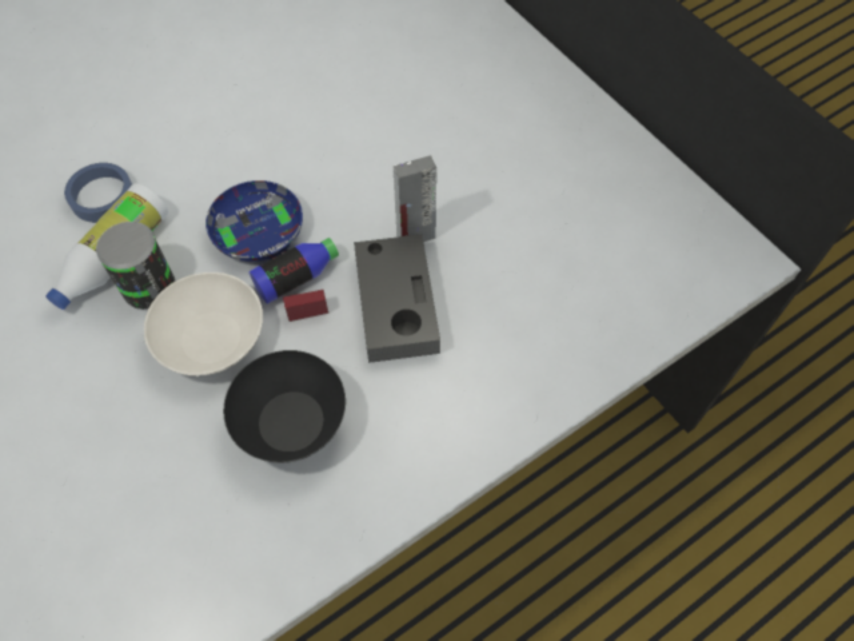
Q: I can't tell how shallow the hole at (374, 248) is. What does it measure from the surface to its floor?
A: 1.6 cm
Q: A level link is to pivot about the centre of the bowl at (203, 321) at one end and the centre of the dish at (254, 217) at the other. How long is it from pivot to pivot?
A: 18.3 cm
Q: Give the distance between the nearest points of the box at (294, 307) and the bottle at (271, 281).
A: 1.5 cm
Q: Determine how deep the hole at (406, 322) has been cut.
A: 3.4 cm
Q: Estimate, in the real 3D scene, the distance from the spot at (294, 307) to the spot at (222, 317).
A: 10.8 cm
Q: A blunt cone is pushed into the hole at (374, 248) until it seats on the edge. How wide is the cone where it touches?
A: 2.0 cm
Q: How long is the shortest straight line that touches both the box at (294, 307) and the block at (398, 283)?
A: 4.5 cm
